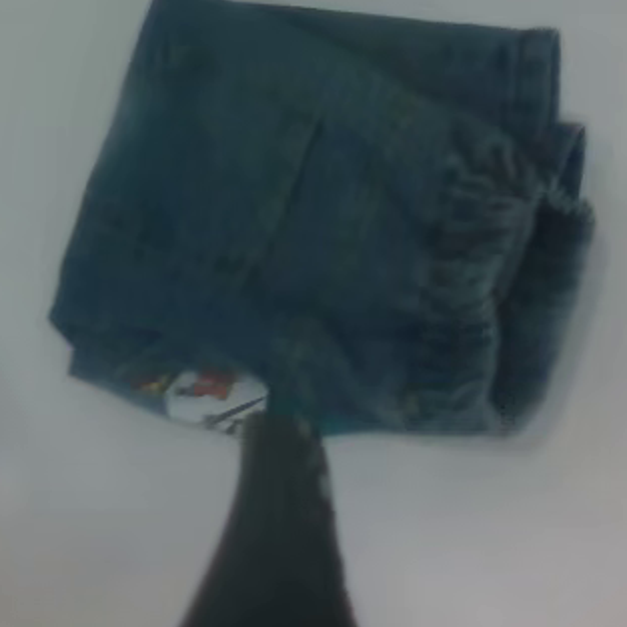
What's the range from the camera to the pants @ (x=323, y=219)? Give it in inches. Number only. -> 25.0
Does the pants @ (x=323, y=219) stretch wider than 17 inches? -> no
